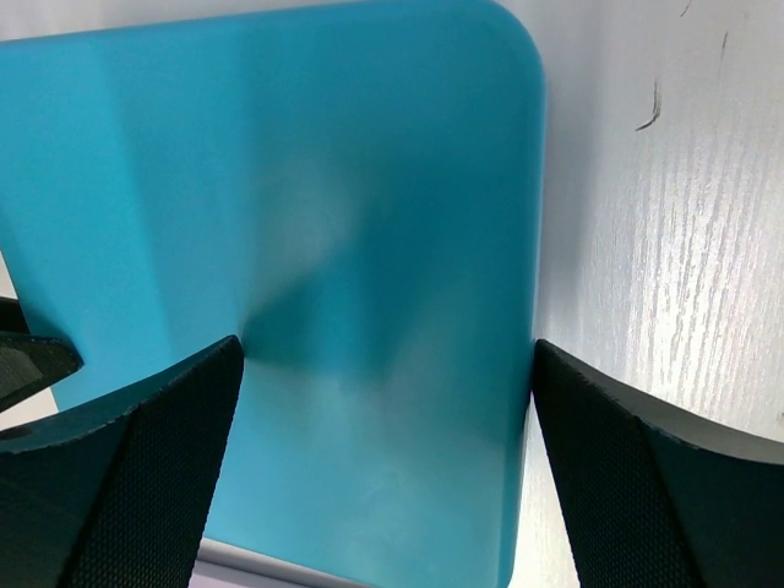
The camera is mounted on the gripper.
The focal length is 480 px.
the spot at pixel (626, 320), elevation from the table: 0 cm
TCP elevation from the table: 5 cm
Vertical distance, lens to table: 18 cm
